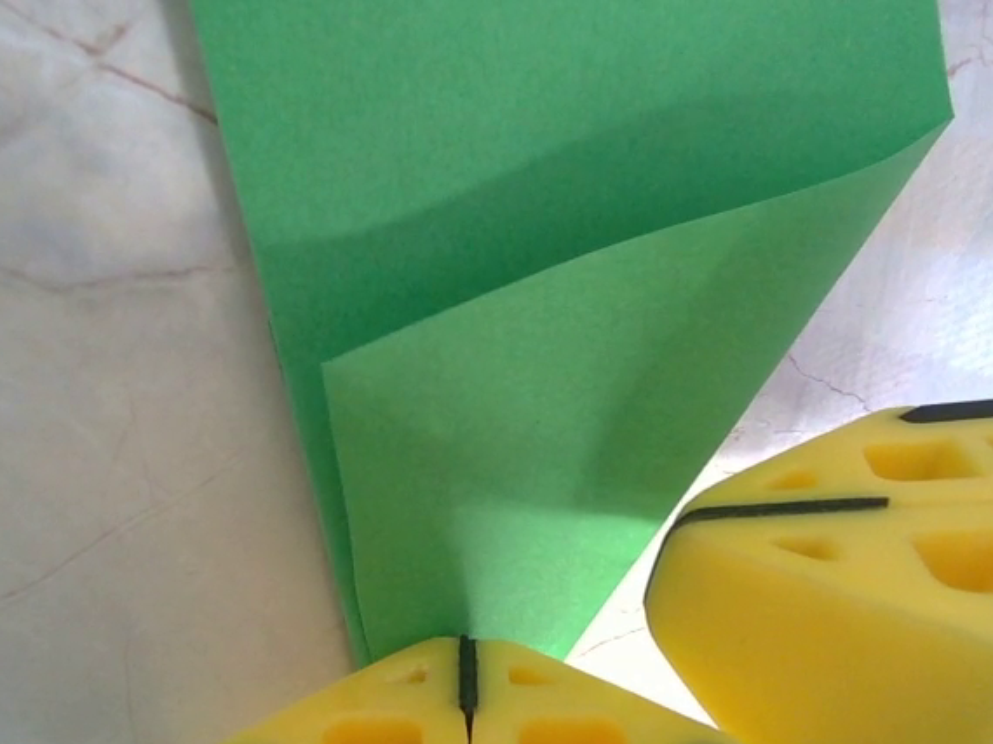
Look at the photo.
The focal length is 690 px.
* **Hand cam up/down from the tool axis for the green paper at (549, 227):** up
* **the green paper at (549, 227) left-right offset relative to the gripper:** right 0.3 inches
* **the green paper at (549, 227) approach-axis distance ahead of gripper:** 0.4 inches
